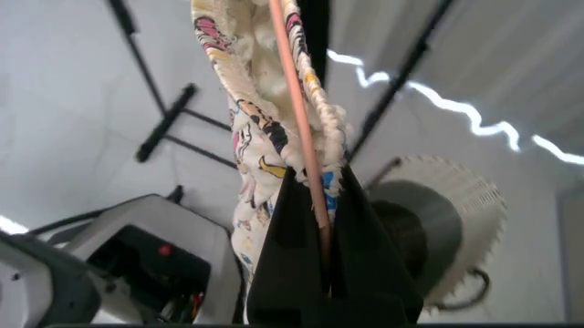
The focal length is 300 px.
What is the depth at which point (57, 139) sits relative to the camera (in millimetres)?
1121

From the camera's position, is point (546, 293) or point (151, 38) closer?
point (546, 293)

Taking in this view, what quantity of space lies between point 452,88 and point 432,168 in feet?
2.667

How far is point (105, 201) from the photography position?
1.054 m

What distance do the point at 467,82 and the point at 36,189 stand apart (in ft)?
5.899

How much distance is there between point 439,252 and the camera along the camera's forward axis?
0.894 m

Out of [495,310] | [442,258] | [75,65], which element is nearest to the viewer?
[442,258]

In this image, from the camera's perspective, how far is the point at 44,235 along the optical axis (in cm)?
98.1

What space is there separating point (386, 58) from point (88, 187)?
136.0 centimetres

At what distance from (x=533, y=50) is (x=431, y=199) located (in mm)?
749

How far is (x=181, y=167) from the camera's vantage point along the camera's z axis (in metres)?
1.148

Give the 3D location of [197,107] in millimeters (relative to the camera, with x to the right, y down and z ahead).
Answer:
(-406, -245, 1273)

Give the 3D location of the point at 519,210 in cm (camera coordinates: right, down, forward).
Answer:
(98.2, 20.5, 125.1)

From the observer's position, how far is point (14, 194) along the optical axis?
1.020 m

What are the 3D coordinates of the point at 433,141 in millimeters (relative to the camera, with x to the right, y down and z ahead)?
(671, -103, 1381)

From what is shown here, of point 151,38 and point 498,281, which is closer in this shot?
point 498,281

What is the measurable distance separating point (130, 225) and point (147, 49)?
0.938m

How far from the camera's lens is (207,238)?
805mm

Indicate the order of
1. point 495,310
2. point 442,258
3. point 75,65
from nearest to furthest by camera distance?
point 442,258 < point 495,310 < point 75,65

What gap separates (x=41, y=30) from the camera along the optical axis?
1330 millimetres

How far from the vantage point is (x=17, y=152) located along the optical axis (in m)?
1.079

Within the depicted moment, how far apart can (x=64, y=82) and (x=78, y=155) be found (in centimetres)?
37.0

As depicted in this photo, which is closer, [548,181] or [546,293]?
[546,293]
